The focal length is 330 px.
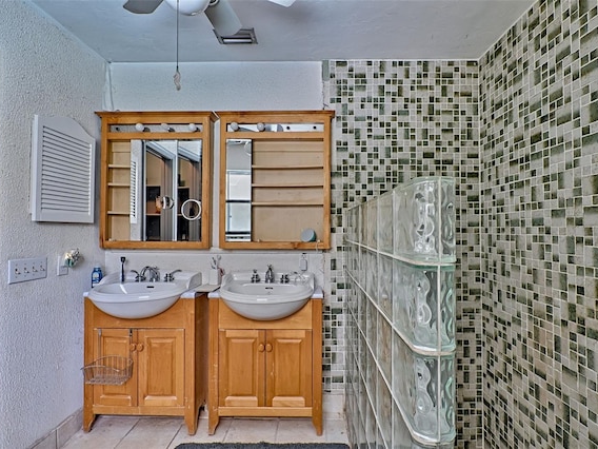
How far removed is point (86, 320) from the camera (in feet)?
6.97

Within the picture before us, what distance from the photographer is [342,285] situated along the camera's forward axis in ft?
7.80

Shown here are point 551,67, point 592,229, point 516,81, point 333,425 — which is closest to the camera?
point 592,229

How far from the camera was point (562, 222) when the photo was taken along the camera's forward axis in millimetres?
1412

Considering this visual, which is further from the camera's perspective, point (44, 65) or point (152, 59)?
point (152, 59)

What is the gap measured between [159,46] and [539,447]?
122 inches

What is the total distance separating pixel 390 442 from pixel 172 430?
1654mm

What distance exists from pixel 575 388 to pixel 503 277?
2.24ft

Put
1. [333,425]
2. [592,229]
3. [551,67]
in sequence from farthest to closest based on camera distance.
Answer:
[333,425] > [551,67] > [592,229]

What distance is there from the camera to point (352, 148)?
2.39m

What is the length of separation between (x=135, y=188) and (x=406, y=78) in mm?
2102

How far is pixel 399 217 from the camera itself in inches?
39.5

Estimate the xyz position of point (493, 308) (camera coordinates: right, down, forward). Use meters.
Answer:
(1.19, 0.51, 2.01)

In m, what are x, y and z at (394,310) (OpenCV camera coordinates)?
(0.30, 0.27, 1.04)

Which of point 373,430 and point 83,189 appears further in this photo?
point 83,189

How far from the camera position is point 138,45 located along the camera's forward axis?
87.7 inches

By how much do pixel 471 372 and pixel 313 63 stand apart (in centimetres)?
239

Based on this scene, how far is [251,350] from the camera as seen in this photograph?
81.8 inches

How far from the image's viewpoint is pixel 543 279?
5.03 ft

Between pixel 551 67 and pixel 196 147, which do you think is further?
pixel 196 147

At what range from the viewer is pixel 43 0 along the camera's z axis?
71.1 inches

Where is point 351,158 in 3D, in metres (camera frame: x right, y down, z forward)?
(0.38, -0.47, 2.39)

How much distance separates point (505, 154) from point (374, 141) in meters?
0.83
